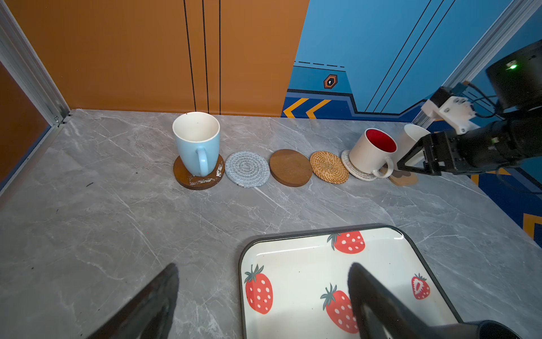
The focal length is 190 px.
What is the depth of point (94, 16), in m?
0.392
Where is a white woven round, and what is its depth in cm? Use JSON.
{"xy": [247, 167], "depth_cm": 45.2}
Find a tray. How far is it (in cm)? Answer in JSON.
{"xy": [294, 269], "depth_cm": 32.9}
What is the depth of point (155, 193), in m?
0.379
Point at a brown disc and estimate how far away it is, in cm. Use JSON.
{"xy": [290, 167], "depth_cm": 47.0}
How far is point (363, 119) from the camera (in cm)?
73.3
